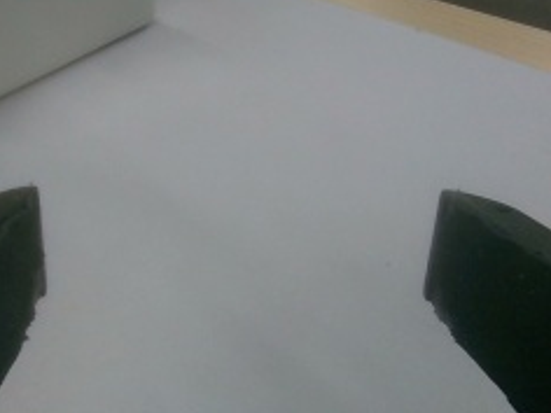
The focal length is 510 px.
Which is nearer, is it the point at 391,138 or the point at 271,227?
the point at 271,227

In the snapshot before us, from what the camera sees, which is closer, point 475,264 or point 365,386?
point 475,264

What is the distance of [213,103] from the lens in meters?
0.34

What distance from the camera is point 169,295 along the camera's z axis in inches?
9.40

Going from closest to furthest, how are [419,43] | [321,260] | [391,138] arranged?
[321,260]
[391,138]
[419,43]

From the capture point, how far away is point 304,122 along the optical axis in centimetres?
33.0

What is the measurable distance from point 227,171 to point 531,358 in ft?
0.75

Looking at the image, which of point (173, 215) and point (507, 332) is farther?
point (173, 215)

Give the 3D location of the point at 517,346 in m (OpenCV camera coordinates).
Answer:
(0.035, 0.021, 0.083)

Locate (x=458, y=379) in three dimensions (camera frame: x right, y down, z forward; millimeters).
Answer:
(71, 68, 220)

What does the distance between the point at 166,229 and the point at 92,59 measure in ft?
0.63

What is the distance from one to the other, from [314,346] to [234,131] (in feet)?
0.49

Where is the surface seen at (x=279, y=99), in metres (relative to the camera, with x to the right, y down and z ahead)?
(0.001, -0.073, 0.347)

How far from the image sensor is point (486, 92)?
354 mm

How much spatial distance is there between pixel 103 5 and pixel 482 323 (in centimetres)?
36.4

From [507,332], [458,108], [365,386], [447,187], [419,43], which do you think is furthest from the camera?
[419,43]

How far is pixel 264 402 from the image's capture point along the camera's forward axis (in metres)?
0.21

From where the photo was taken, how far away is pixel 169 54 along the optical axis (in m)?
0.39

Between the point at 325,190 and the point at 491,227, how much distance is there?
20.2 centimetres

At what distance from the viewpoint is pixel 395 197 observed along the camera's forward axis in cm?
28.8

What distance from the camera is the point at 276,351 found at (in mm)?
224

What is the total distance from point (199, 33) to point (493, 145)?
0.23 metres

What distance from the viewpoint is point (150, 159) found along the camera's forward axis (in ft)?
0.99
